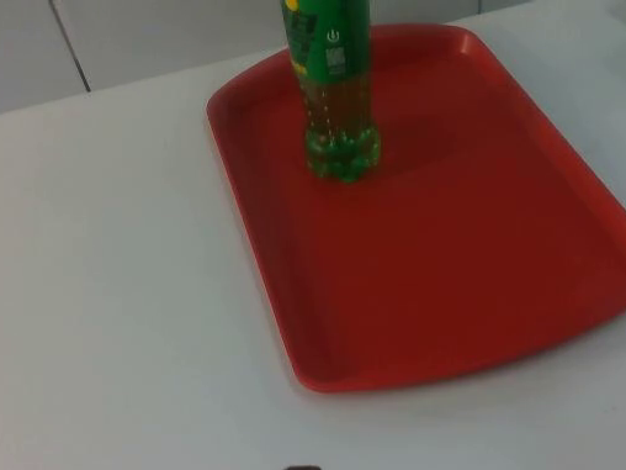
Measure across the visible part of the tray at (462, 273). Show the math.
Actual size ~ 25.8 cm
Opposite edges: (253, 255), (571, 147)
Apparent size = sqrt((571 - 253)**2 + (255 - 147)**2) = 336 px
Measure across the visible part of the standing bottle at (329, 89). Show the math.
Actual size ~ 5.0 cm
Opposite edges: (300, 92), (370, 86)
Apparent size = sqrt((370 - 300)**2 + (92 - 86)**2) = 70 px
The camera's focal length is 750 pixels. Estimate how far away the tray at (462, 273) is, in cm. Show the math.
Distance from the camera = focal length * actual size / apparent size = 750 * 25.8 / 336 = 57.6 cm
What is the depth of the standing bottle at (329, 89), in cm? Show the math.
Distance from the camera = focal length * actual size / apparent size = 750 * 5.0 / 70 = 53.6 cm
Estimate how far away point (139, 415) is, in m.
0.48
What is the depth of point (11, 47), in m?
0.66
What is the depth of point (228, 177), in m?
0.59
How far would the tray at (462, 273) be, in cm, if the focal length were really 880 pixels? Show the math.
Distance from the camera = focal length * actual size / apparent size = 880 * 25.8 / 336 = 67.6 cm
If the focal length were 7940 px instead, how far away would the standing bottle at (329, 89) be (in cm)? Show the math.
Distance from the camera = focal length * actual size / apparent size = 7940 * 5.0 / 70 = 567.1 cm
